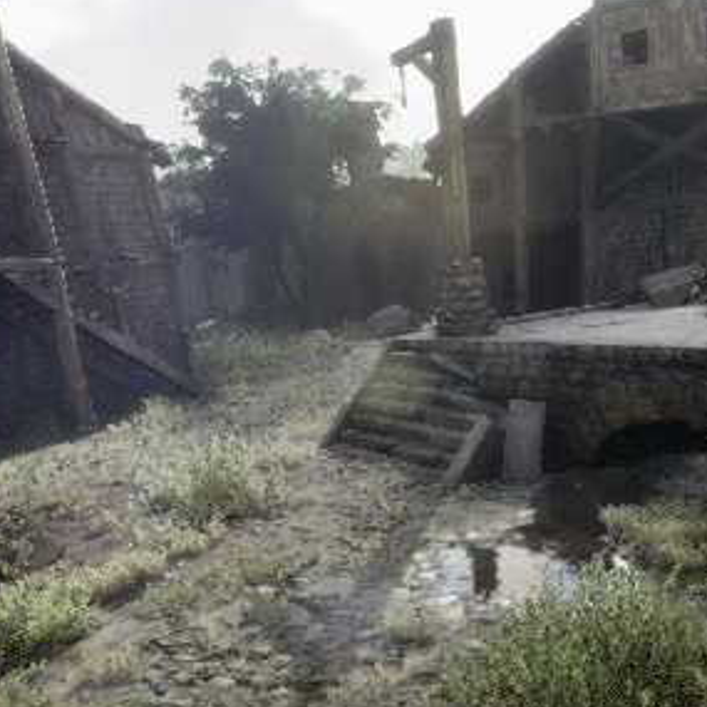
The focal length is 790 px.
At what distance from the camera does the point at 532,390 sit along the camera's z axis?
10.8 metres

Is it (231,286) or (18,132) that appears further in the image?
(231,286)

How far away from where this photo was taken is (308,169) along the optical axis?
115 ft

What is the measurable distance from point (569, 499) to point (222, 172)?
27.7 m

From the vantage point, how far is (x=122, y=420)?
17878 mm

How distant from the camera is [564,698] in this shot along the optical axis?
167 inches

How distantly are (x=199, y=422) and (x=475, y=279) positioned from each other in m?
7.24

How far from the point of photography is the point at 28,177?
17.7m

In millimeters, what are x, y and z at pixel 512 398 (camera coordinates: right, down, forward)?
(2252, 684, 11216)

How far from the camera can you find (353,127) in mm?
35350

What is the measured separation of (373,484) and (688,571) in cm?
485

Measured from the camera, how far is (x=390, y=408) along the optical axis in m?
12.6

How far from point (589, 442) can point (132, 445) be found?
8.84 metres

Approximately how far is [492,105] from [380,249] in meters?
10.8

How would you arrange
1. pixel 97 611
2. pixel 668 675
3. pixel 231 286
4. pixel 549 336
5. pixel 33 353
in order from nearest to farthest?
1. pixel 668 675
2. pixel 97 611
3. pixel 549 336
4. pixel 33 353
5. pixel 231 286

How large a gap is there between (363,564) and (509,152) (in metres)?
25.0

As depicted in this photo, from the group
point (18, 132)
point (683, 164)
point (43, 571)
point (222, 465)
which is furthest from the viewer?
point (683, 164)

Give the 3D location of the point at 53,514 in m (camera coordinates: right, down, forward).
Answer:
(-4.26, 2.33, 11.13)

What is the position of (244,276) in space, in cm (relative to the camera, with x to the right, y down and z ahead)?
(-604, -396, 4571)

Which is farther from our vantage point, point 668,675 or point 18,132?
point 18,132

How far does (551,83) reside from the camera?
104ft

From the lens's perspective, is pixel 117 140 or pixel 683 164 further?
pixel 683 164

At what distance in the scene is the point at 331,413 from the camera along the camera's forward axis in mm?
16226
